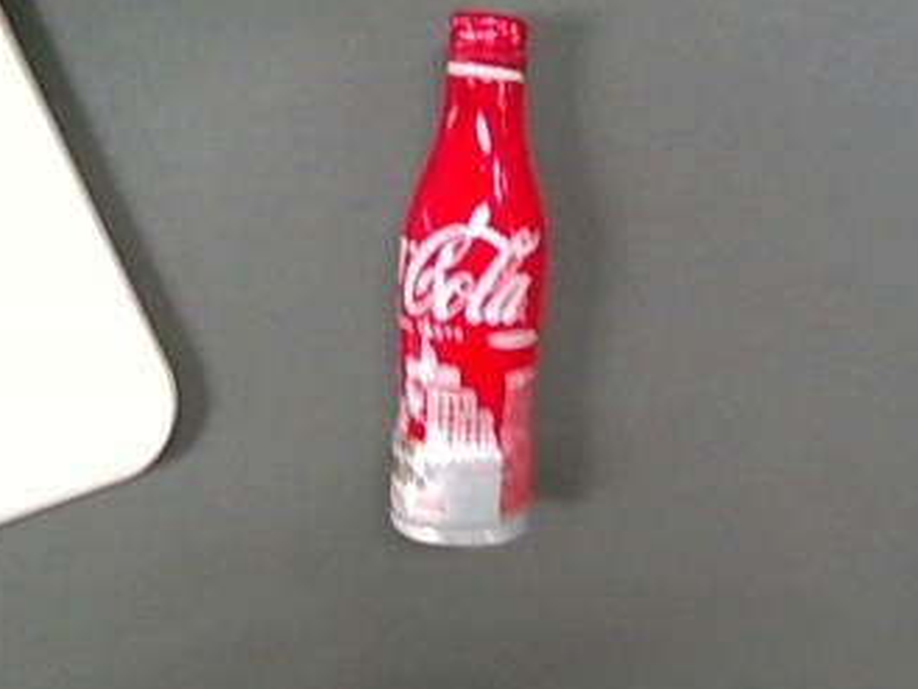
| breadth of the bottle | 5.0 centimetres |
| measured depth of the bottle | 36.4 centimetres |
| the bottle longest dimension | 18.6 centimetres |
